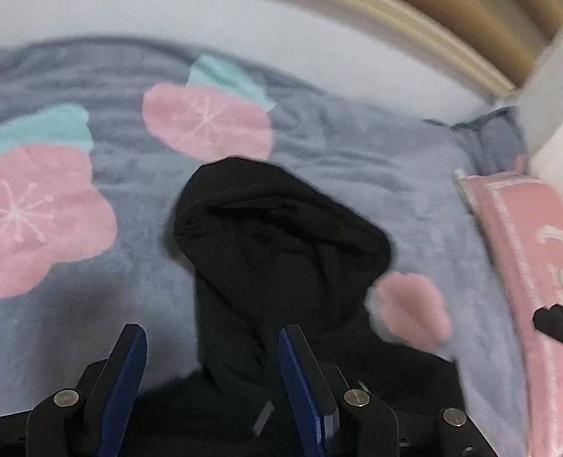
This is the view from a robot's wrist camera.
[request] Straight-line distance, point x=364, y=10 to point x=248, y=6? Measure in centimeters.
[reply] 22 cm
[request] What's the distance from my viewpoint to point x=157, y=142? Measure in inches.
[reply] 18 in
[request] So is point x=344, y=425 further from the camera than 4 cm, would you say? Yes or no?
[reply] yes
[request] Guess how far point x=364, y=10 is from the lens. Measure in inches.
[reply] 21 in
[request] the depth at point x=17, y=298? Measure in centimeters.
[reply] 27 cm
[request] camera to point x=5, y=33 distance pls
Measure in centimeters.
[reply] 40 cm
